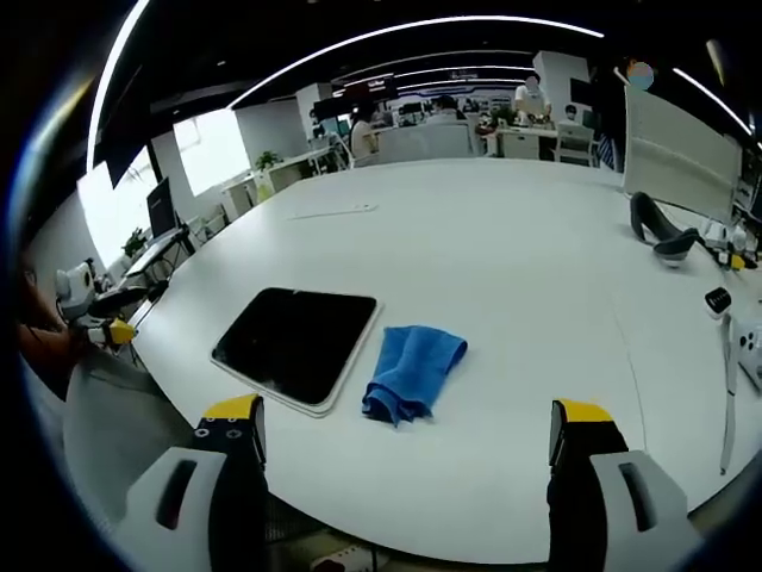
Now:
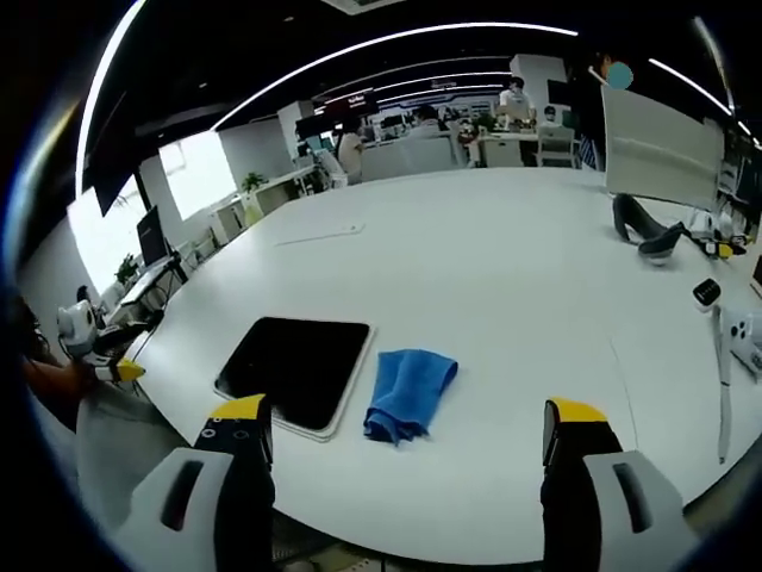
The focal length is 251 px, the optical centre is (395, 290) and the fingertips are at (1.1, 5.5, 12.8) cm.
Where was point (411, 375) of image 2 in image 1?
[417, 352]
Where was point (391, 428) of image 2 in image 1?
[391, 406]
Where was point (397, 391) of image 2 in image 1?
[401, 367]
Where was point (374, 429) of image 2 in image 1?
[373, 406]
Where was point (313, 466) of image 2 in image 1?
[307, 444]
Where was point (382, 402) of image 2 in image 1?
[385, 377]
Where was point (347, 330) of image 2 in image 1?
[352, 303]
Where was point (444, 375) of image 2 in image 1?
[452, 355]
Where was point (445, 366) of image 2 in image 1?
[454, 345]
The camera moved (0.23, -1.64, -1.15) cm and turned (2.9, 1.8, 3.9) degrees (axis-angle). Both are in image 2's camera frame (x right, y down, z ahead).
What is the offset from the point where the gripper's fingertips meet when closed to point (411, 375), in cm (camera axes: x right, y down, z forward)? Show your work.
In image 1: (417, 352)
Lens distortion: too large to triangulate
Depth ≈ 24.3 cm
Right of the camera ≈ 1.6 cm
Down from the camera ≈ 8.6 cm
From the fingertips = (right, down, depth) − fingertips = (1.6, 8.6, 24.3) − (1.1, 5.5, 12.8) = (0.5, 3.1, 11.5) cm
Between the fingers? no
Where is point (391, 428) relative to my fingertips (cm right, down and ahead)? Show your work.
In image 1: (391, 406)
Lens distortion: too large to triangulate
Depth ≈ 20.0 cm
Right of the camera ≈ -0.4 cm
Down from the camera ≈ 12.3 cm
From the fingertips = (right, down, depth) − fingertips = (-0.4, 12.3, 20.0) − (1.1, 5.5, 12.8) = (-1.5, 6.8, 7.2) cm
Between the fingers? no
